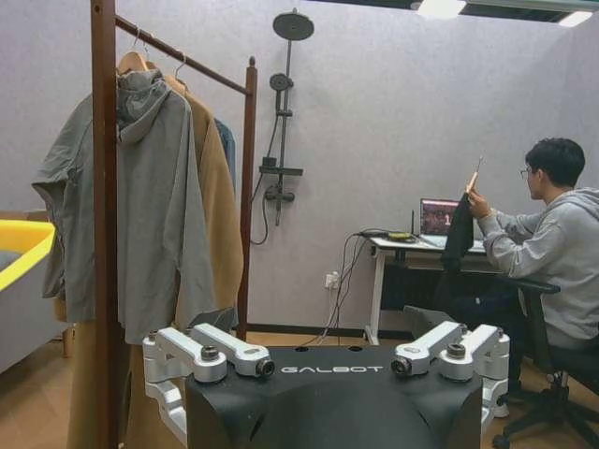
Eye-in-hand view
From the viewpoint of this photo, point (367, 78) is 2.38 meters away.
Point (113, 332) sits 0.89 meters from the camera.
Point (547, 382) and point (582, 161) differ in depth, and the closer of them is point (582, 161).
